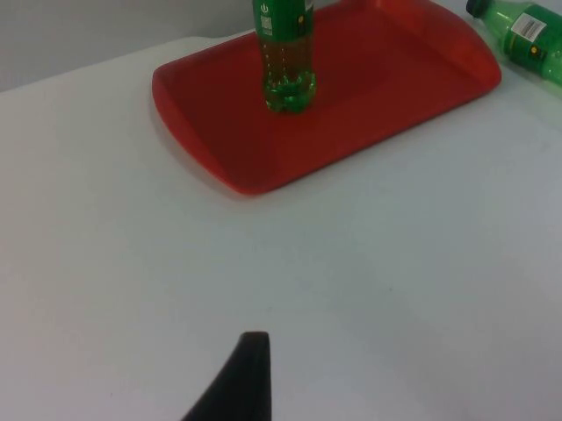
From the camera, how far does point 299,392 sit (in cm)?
40.8

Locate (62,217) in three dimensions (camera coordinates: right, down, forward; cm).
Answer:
(-21.9, -0.2, 53.7)

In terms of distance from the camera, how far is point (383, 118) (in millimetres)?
602

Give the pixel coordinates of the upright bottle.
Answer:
[287,53]

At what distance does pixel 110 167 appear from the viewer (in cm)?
58.1

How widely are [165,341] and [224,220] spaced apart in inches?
5.27

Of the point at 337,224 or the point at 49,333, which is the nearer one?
the point at 49,333

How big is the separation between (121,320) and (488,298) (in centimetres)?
30.8

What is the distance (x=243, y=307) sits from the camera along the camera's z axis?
18.08 inches

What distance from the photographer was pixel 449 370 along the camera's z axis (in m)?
0.414

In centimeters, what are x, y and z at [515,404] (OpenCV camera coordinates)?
(16.7, 13.4, 39.4)

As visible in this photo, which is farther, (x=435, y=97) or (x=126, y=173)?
(x=435, y=97)

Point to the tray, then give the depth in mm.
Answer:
[396,79], 648 mm

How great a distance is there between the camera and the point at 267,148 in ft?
1.902

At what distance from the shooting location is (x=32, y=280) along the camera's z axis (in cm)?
48.9

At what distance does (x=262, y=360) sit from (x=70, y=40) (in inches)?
26.72

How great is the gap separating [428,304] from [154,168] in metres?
0.314

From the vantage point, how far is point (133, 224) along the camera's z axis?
526 millimetres

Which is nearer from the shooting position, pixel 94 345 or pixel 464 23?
pixel 94 345
